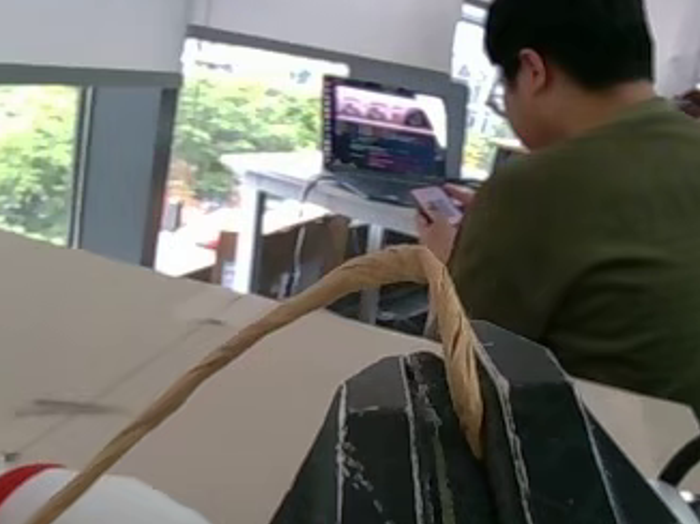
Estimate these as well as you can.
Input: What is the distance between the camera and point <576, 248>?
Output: 0.950 m
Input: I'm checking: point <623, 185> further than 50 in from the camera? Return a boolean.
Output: false
